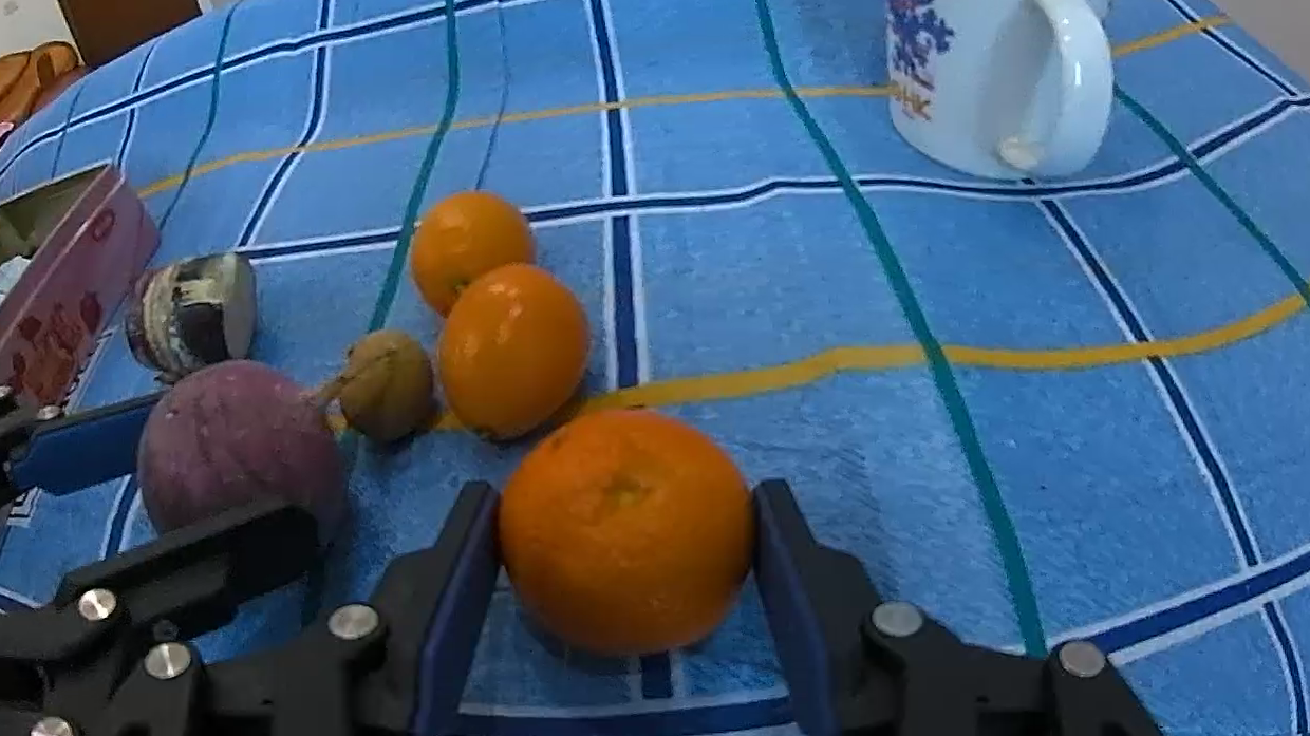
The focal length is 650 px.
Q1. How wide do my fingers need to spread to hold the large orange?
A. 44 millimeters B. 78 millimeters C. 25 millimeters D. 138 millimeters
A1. A.

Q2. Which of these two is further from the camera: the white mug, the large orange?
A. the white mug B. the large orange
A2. A.

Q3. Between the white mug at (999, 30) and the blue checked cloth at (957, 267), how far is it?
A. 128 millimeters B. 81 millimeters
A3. B.

